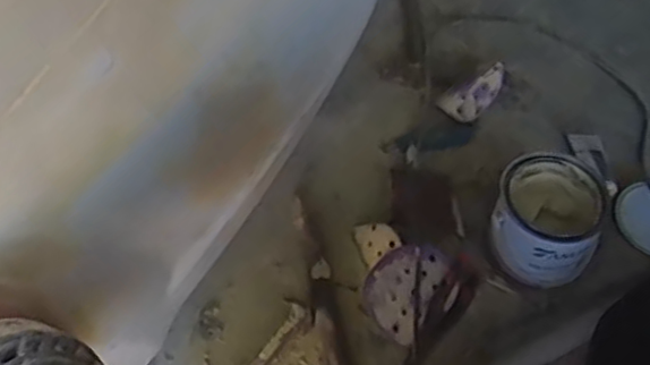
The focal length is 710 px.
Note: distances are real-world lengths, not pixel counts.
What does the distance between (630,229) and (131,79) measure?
2.949ft

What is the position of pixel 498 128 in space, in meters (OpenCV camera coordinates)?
(0.287, -0.089, 1.173)

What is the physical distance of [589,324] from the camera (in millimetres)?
988

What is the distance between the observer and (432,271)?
1005 millimetres

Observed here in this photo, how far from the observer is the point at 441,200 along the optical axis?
3.623 feet

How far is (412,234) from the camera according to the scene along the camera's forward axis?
1063 millimetres

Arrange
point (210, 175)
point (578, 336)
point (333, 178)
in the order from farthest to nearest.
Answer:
point (333, 178)
point (578, 336)
point (210, 175)

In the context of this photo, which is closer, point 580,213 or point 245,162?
point 245,162

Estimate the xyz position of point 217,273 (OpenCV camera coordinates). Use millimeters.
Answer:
(-158, 135, 1051)

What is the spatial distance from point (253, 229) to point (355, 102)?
304mm

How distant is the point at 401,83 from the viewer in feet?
4.063

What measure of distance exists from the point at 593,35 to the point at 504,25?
0.591 feet

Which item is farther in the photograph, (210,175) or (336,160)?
(336,160)

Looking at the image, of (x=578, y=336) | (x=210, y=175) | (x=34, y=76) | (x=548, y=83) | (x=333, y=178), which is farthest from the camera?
(x=548, y=83)

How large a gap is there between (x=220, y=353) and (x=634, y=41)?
0.878 metres

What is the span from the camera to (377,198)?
1089 mm

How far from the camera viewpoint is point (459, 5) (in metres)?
1.368

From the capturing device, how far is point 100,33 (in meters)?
0.379

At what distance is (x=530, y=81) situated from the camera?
125.4 cm

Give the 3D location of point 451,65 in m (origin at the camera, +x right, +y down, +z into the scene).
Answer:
(0.217, -0.202, 1.223)

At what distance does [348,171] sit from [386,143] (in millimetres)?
101

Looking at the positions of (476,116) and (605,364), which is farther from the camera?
(476,116)

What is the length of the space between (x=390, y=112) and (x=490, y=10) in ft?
1.159
